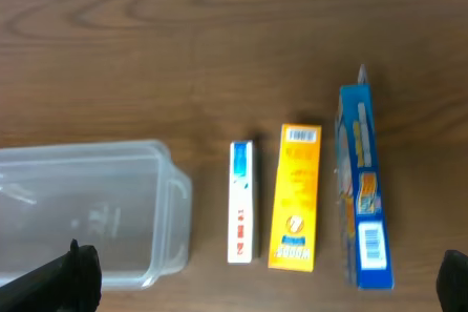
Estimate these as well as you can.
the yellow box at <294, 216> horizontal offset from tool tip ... 2.3 cm right
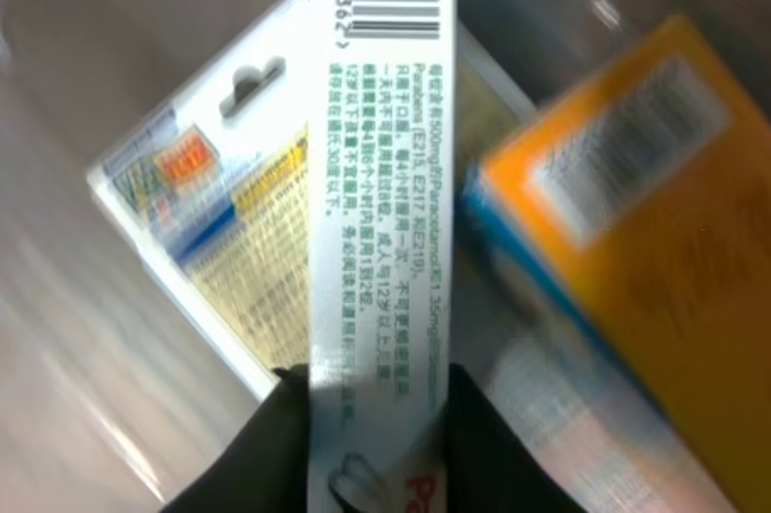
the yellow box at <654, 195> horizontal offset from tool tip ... 4.0 cm right
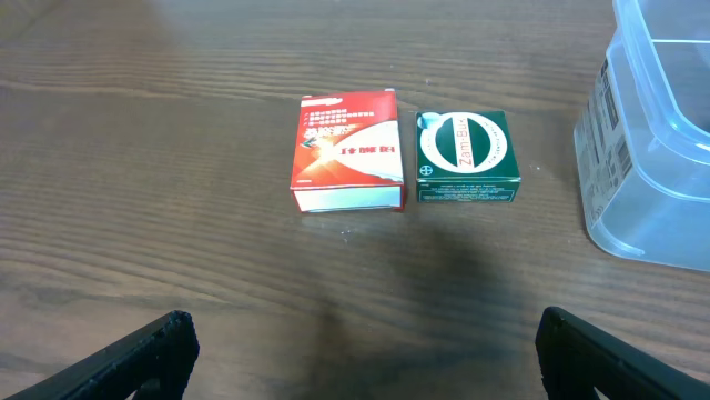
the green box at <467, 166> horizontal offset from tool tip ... 7.0 cm right
